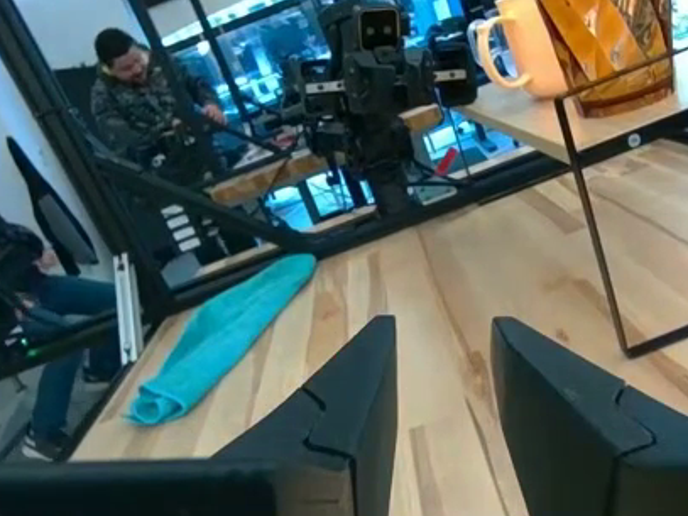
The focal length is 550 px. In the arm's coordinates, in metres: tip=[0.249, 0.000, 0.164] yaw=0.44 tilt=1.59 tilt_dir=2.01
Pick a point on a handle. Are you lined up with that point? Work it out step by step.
Handle: pixel (499, 78)
Where the gripper would land if lowered straight down: below the image
Gap right in the image ≈ 0.073 m
Gap up in the image ≈ 0.381 m
Image right, in the arm's axes = (cos(yaw), sin(yaw)) = (cos(0.44), sin(0.44)) = (0.905, 0.426)
Image up, in the arm's axes = (-sin(yaw), cos(yaw)) = (-0.426, 0.905)
Move = gap right · image right + gap up · image up = 0.073 · (0.905, 0.426) + 0.381 · (-0.426, 0.905) = (-0.096, 0.376) m
Target = tip + move = (0.249, 0.000) + (-0.096, 0.376) = (0.153, 0.376) m
Distance to move = √((-0.096)² + 0.376²) = 0.388 m
Lined up (within 0.02 m)? 0.388 ≥ 0.02, so no
